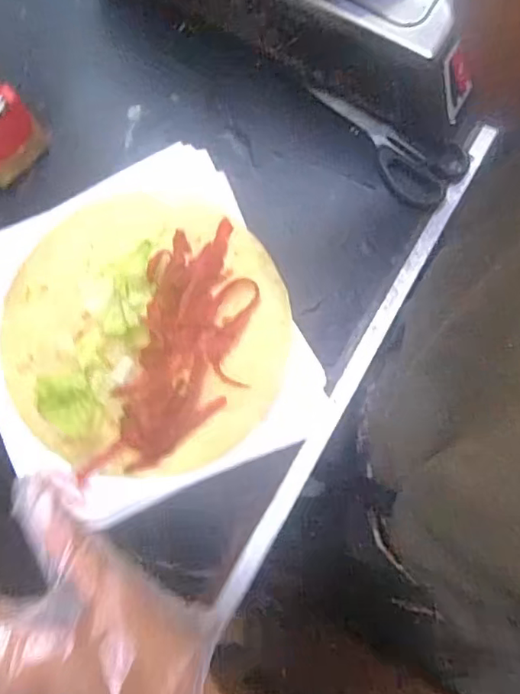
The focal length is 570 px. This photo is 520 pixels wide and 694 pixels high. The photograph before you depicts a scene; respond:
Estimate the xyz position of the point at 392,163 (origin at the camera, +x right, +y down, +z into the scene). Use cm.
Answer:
(11.9, -16.8, 51.8)

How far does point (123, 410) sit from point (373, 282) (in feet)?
0.795

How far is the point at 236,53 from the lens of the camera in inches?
19.79

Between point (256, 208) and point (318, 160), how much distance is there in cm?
7.4

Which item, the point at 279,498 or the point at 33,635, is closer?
the point at 33,635

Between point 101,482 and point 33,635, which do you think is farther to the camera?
point 101,482

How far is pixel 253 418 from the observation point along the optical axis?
0.486m

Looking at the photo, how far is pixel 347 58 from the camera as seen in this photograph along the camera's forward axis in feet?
1.587

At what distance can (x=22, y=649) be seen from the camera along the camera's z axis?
233mm

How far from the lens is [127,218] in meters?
0.492

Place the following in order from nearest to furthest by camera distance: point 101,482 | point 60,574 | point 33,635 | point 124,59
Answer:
point 33,635
point 60,574
point 101,482
point 124,59

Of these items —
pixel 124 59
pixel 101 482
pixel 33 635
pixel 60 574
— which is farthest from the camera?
pixel 124 59

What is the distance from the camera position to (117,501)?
475mm

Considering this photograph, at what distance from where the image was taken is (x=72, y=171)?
62.5cm

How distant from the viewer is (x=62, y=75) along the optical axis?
582 mm

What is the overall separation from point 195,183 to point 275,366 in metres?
0.182

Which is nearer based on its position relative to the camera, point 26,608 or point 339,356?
point 26,608

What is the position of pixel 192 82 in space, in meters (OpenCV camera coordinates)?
(-0.065, -0.254, 0.525)

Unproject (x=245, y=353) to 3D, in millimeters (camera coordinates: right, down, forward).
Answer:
(-14, 4, 494)

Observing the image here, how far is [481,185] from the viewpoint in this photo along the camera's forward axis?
521 millimetres

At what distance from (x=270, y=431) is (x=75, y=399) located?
166mm

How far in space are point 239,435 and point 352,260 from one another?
0.597 feet

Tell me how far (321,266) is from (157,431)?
0.202 meters
